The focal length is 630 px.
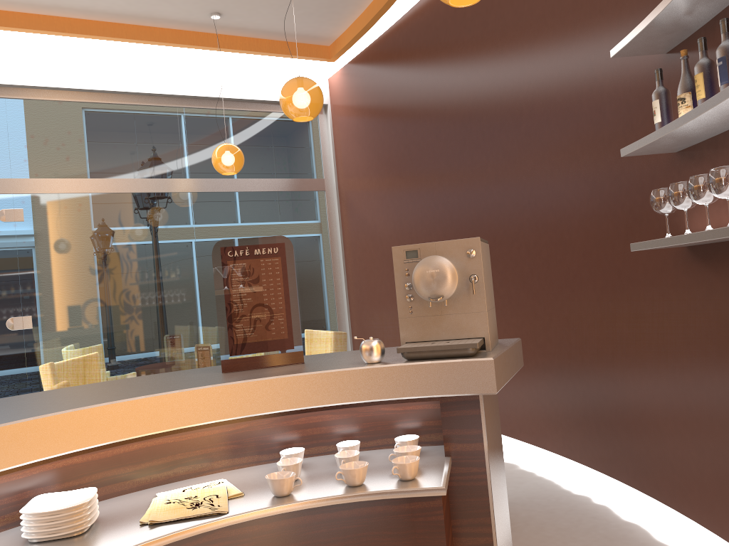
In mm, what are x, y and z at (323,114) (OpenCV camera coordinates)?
(-479, -1861, 7383)

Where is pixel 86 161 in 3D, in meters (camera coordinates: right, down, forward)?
(-2.71, -1.09, 6.16)

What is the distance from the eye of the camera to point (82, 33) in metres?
5.73

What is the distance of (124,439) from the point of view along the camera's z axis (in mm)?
1559

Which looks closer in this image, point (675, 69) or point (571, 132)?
point (675, 69)

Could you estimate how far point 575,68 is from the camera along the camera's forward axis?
365 centimetres

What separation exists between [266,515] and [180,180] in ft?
18.2

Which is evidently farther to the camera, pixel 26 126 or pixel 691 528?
pixel 26 126

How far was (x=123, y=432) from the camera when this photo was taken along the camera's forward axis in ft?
5.11

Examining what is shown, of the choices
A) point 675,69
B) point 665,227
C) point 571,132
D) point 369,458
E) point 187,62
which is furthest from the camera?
point 187,62

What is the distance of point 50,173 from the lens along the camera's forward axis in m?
6.00

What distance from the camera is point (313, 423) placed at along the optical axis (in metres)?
1.94

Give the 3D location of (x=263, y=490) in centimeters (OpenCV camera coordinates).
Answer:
(-26, 57, 164)

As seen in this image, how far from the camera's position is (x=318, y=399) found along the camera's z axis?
5.79 feet

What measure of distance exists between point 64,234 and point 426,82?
3.68 metres

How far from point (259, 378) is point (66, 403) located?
0.49m

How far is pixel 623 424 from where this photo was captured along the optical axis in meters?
3.48

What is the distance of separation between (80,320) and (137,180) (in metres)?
1.49

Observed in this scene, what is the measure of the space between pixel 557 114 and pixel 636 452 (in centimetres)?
203

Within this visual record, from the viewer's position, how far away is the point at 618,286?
3418 millimetres

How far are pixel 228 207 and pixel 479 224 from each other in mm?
3015

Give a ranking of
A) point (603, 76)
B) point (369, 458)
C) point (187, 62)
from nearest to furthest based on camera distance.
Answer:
point (369, 458) < point (603, 76) < point (187, 62)

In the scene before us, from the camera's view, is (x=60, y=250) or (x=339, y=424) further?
(x=60, y=250)
